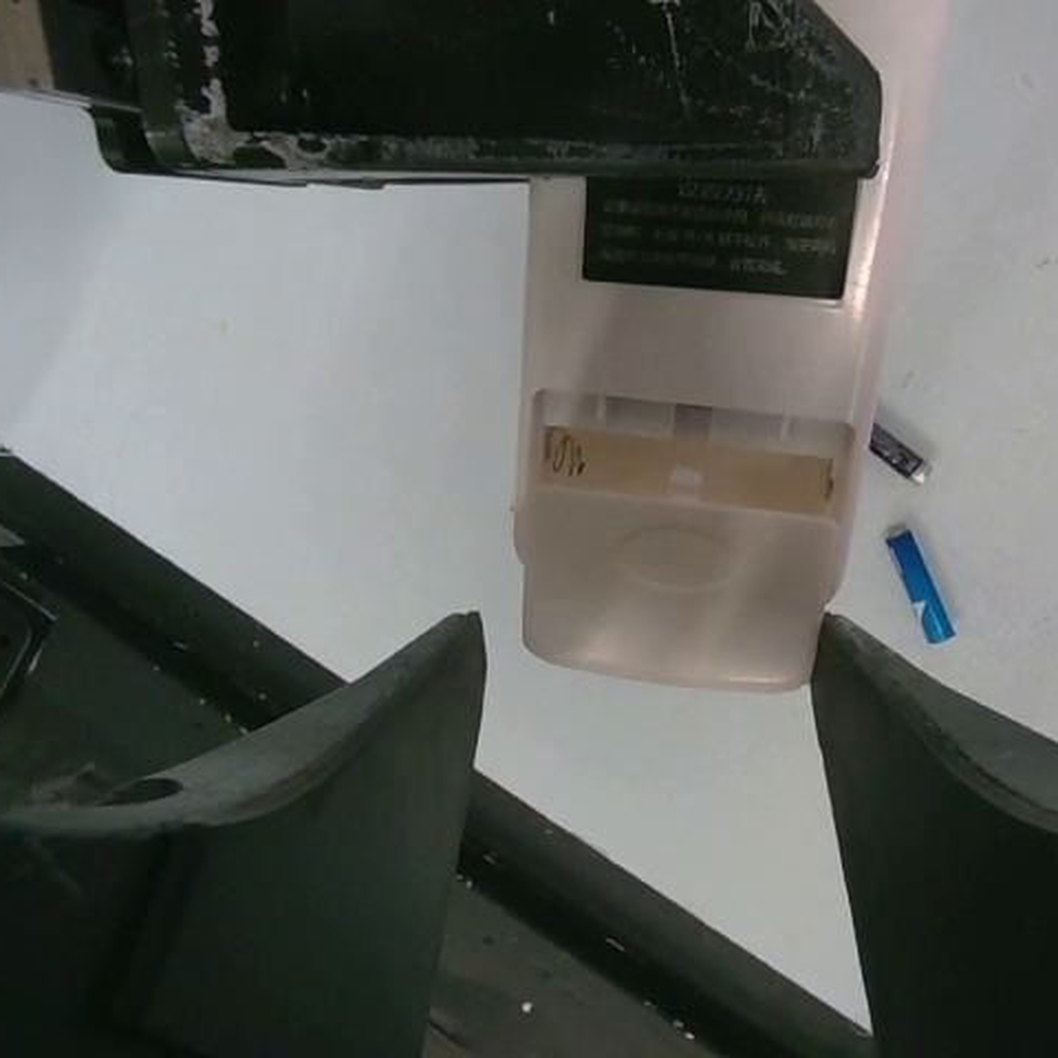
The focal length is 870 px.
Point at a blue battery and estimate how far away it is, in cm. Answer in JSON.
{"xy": [902, 545], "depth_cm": 31.9}
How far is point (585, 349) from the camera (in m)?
0.127
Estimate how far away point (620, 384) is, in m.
0.128
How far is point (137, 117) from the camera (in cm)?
10.1
